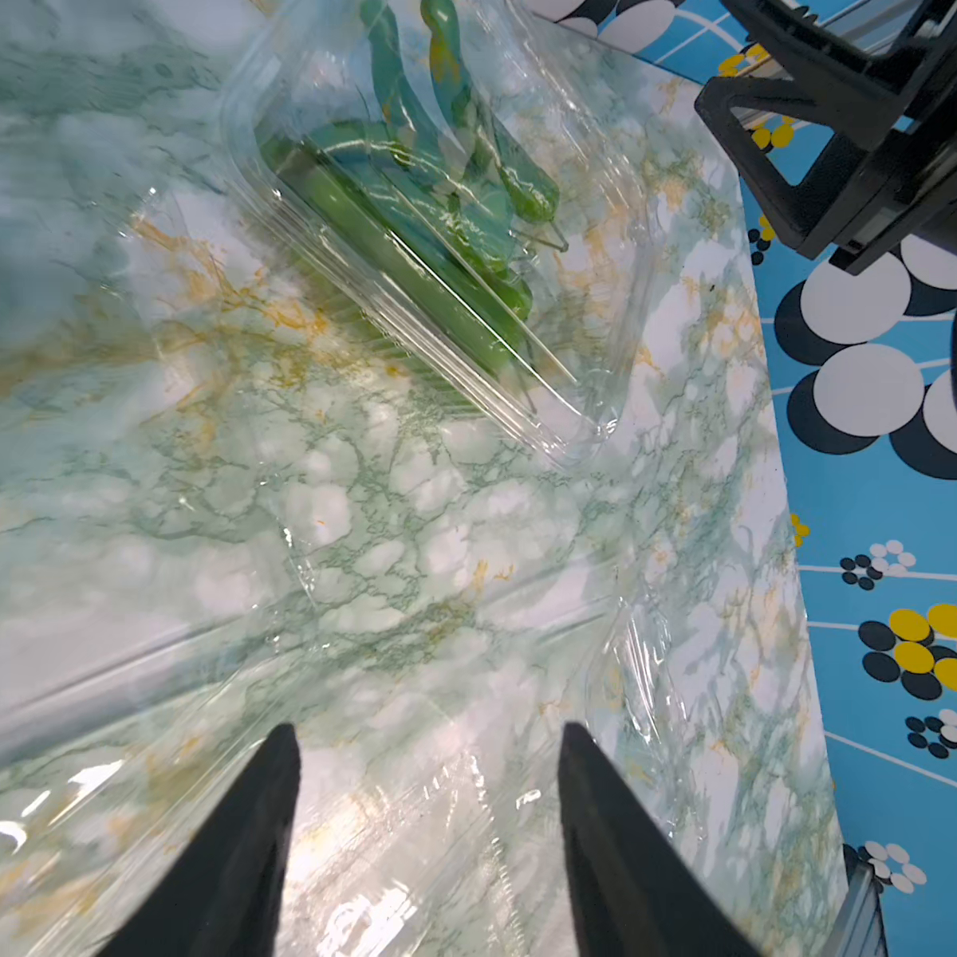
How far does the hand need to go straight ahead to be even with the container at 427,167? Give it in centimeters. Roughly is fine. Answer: 22 centimeters.
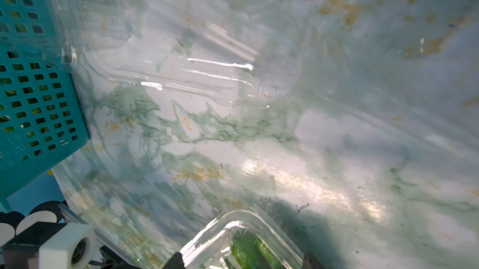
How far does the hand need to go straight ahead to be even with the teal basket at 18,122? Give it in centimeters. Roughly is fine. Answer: 13 centimeters.
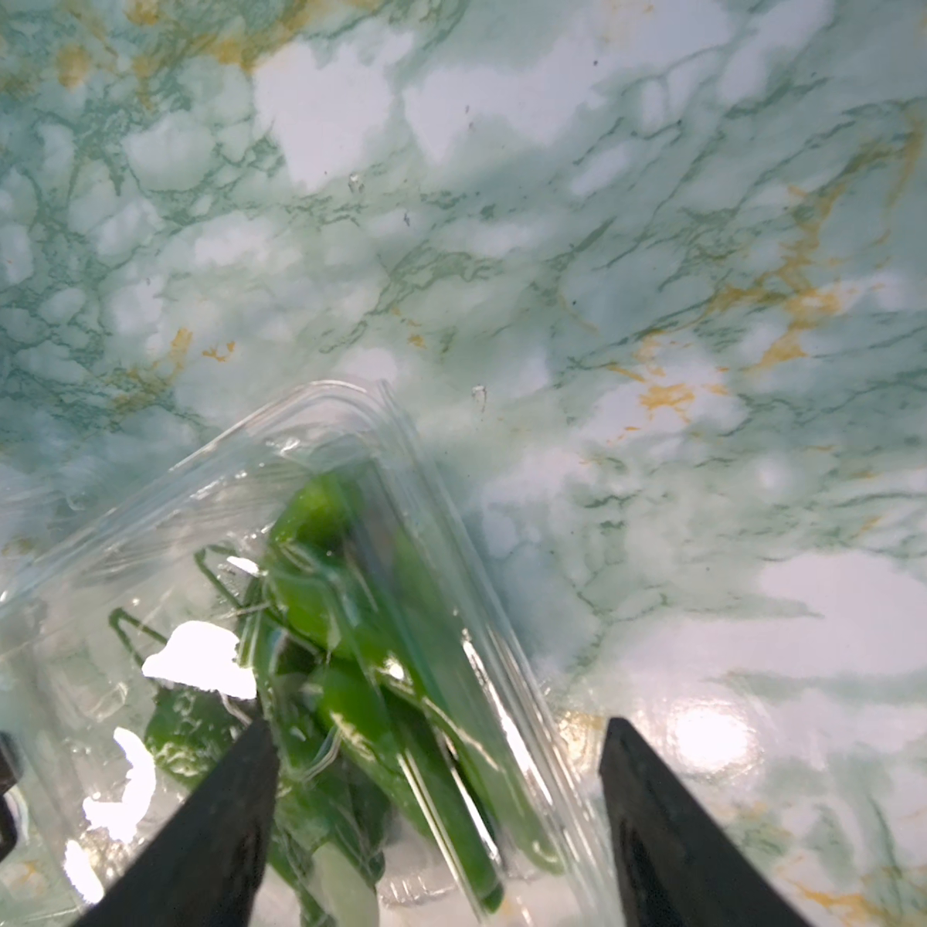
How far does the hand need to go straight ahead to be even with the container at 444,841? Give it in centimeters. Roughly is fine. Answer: 2 centimeters.
